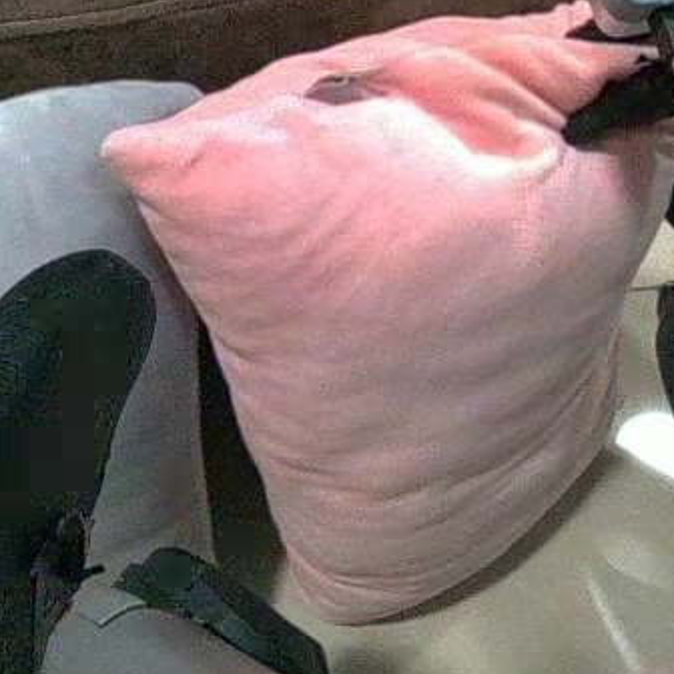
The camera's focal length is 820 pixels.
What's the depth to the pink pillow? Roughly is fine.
32 cm.
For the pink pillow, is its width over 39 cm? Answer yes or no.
No.
